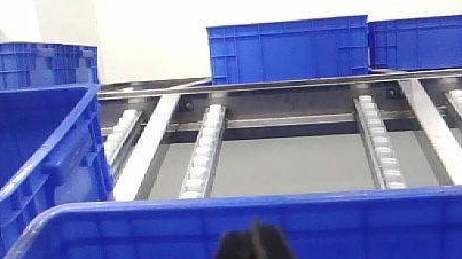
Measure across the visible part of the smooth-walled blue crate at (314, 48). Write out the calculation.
Physical span ≈ 39.3 cm
Edge pixels: (209, 56), (366, 44)
Apparent span = √((366 - 209)² + (56 - 44)²) = 157 px
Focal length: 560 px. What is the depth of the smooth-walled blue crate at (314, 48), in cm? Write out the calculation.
Distance = focal length · physical span / apparent span = 560 · 39.3 / 157 = 140.2 cm
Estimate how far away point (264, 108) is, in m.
1.110
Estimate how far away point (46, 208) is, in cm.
60.8
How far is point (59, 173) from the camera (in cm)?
62.1
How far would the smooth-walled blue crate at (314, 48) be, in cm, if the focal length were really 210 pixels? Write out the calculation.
Distance = focal length · physical span / apparent span = 210 · 39.3 / 157 = 52.6 cm
